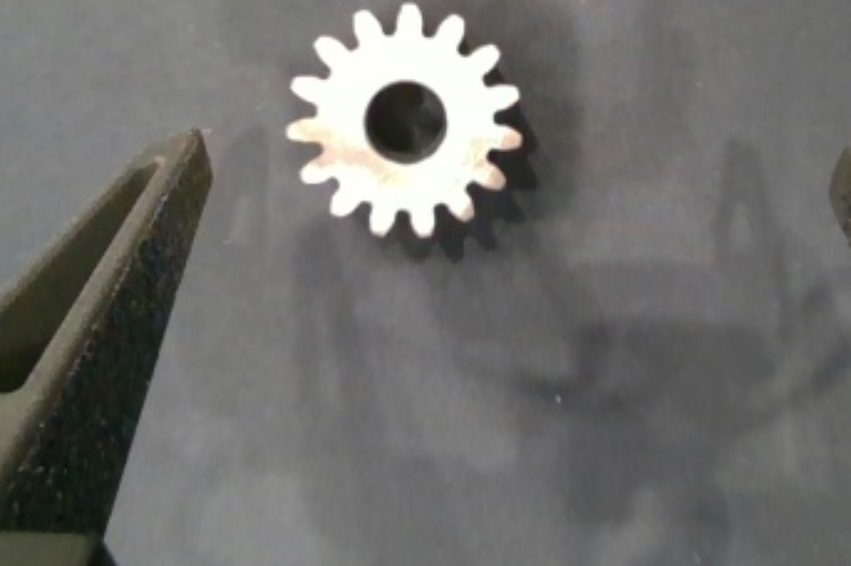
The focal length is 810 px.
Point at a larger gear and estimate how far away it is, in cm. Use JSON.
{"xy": [400, 125], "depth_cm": 16.4}
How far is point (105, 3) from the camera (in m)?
0.165
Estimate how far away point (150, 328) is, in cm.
10.2
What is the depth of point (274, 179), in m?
0.173
